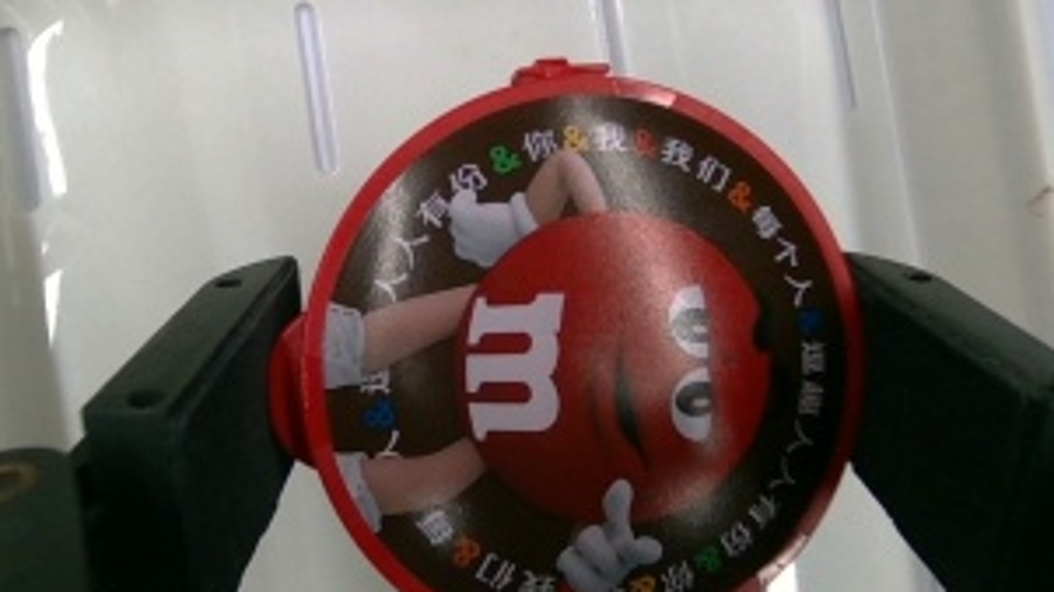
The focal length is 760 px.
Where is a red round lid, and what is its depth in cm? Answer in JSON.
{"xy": [579, 355], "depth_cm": 7.0}
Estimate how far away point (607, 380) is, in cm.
7.0
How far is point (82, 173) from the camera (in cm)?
14.7
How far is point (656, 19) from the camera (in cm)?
17.1
